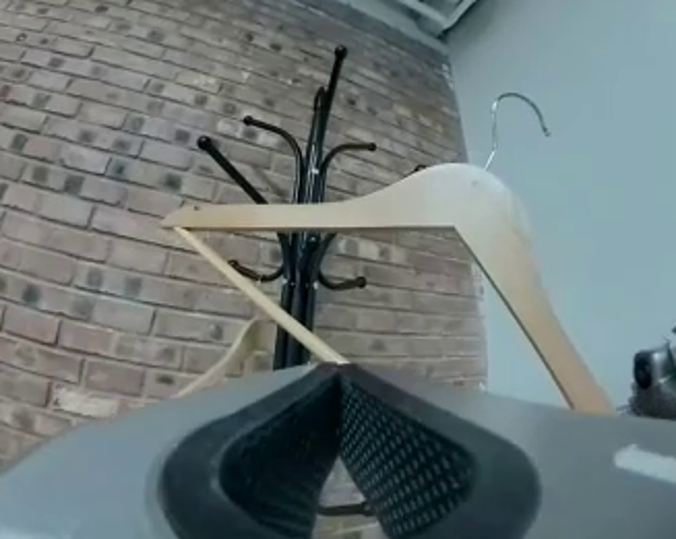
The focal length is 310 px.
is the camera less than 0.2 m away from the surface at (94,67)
No.
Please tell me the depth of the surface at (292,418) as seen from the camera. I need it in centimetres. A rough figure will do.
8 cm.
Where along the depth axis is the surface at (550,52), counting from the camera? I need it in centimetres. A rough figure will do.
74 cm.
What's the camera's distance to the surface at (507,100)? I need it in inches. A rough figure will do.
36 in.
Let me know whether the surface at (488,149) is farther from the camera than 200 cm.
No.
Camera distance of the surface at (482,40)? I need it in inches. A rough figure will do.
40 in.
